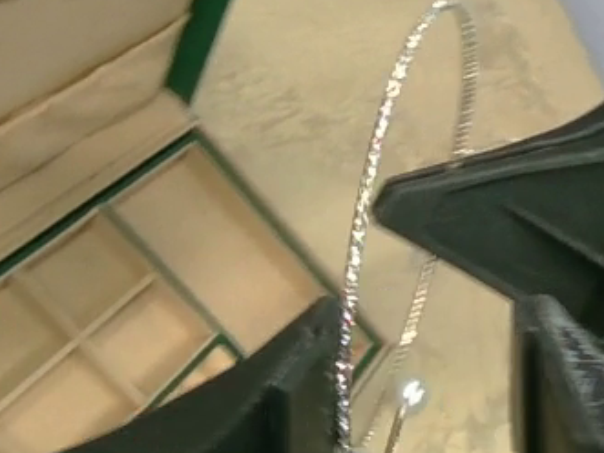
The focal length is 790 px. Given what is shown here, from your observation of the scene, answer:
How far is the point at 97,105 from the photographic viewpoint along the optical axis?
0.381m

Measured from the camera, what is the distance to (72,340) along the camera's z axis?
378 mm

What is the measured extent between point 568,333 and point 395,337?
41.7cm

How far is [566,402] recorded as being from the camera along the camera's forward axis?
8.8 centimetres

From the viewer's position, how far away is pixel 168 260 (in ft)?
1.389

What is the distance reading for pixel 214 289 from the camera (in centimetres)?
43.0

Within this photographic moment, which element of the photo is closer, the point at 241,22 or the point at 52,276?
the point at 52,276

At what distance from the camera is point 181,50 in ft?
1.353

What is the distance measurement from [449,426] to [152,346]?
229 millimetres

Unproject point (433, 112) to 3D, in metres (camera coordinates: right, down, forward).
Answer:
(0.107, -0.093, 0.631)

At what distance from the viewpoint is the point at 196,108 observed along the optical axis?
1.691 feet

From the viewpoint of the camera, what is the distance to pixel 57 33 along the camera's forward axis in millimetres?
322

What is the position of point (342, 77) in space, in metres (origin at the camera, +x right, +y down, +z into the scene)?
(0.031, -0.111, 0.592)

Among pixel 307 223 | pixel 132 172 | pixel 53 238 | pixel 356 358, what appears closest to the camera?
pixel 53 238

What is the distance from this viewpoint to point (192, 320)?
16.02 inches

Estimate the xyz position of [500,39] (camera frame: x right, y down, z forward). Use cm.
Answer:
(18.7, -17.8, 71.9)

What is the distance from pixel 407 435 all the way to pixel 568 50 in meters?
0.461

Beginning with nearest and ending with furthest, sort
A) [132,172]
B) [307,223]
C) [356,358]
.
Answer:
[132,172], [356,358], [307,223]

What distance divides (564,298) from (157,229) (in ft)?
0.808

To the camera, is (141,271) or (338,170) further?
(338,170)

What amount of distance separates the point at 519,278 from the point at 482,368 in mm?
352

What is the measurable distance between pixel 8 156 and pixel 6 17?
0.264 ft

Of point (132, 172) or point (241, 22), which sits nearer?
point (132, 172)
